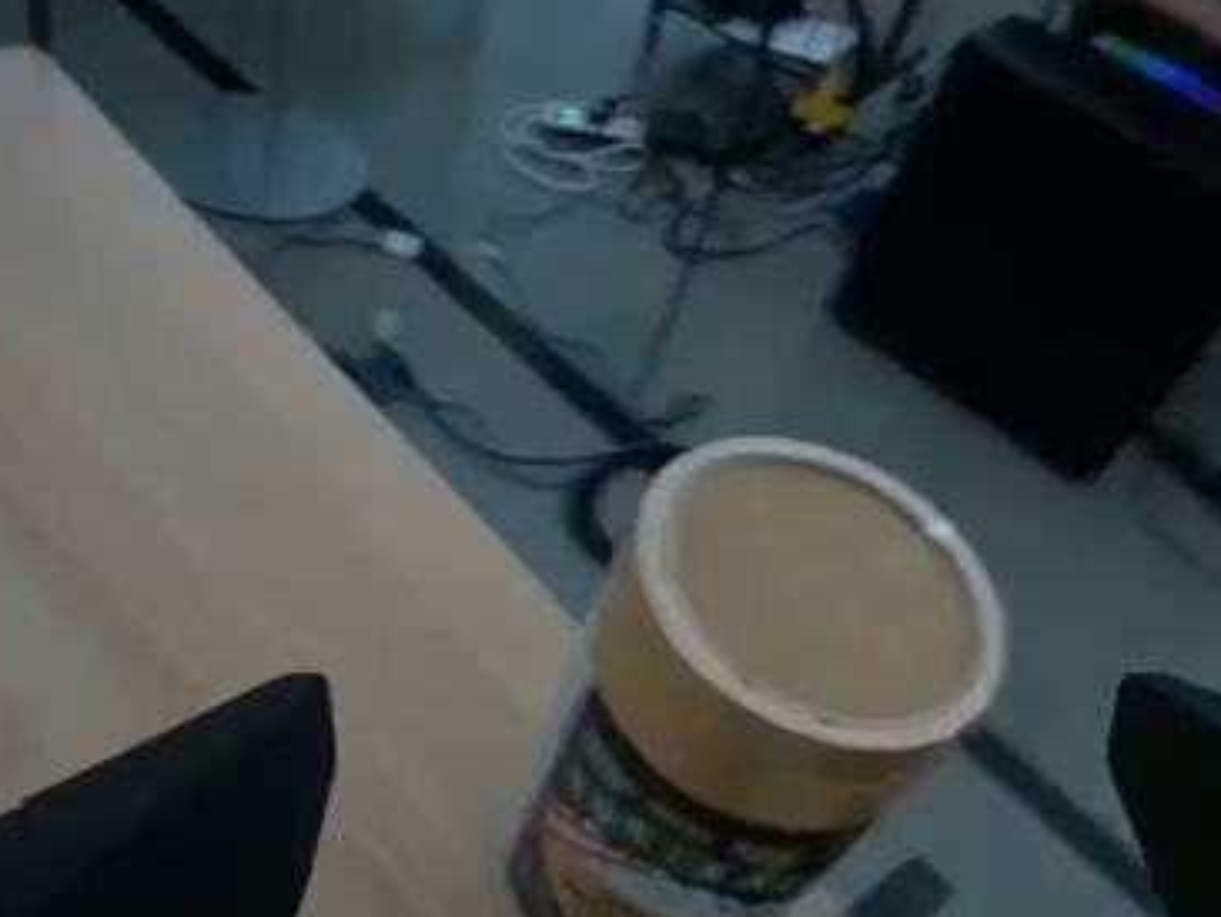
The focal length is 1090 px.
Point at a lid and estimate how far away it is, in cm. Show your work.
Position in the image: (817, 587)
Edge pixels: (643, 505), (996, 681)
Size in pixels = sqrt((996 - 643)**2 + (681 - 505)**2) = 394 px
Physical size ~ 5.7 cm
Depth = focal length * physical size / size in pixels = 1090 * 5.7 / 394 = 15.8 cm
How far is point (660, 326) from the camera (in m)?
1.926
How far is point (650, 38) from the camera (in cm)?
265.3
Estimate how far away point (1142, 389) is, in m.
1.786
